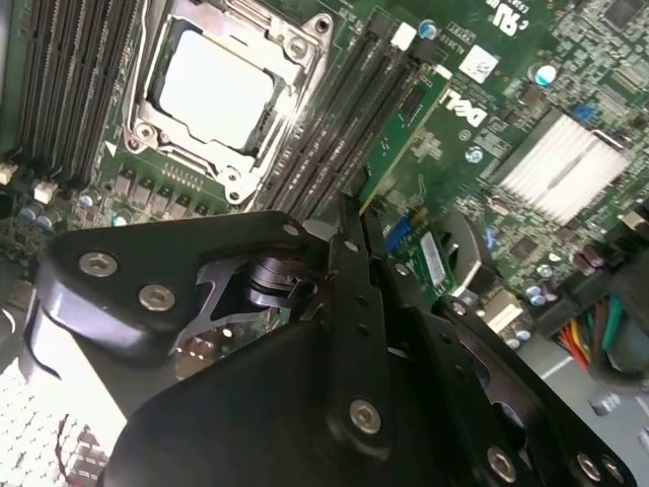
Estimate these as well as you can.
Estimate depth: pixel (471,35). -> roughly 0.168 meters
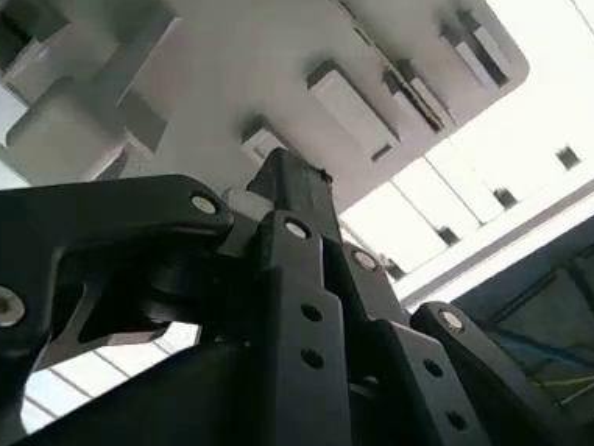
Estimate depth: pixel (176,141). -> roughly 0.336 meters
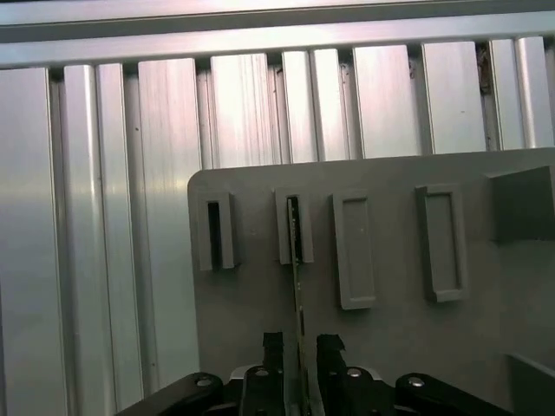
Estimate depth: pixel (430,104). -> roughly 0.191 meters
